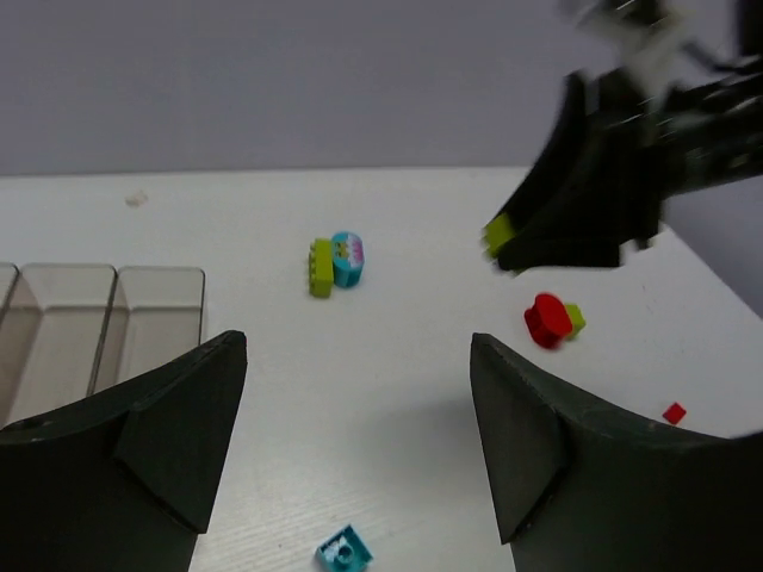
Q: Distance from the jaw tips to the lime green brick @ column 322, row 262 along the approach axis, in cm? Number only.
A: 28.0
Q: Need the left-right offset of the lime green brick @ column 322, row 262 wrt the fingertips. Measure in cm. Number only. Count right as positive.
A: -5.4
